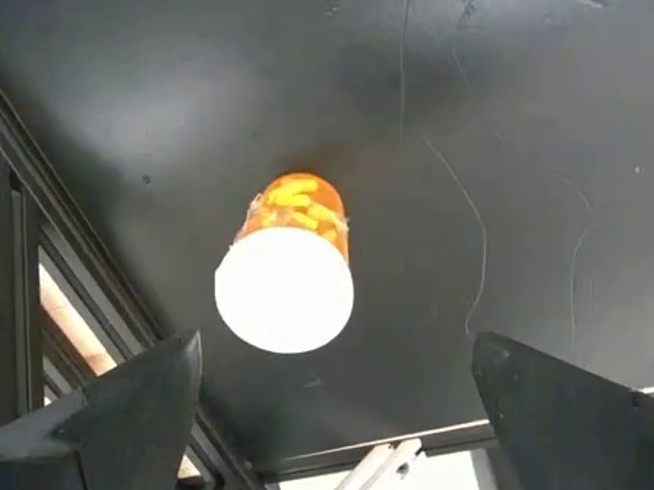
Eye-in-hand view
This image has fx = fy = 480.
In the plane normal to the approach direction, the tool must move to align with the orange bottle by 12 mm to the left and 7 mm up.
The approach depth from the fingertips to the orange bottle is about 39 mm.
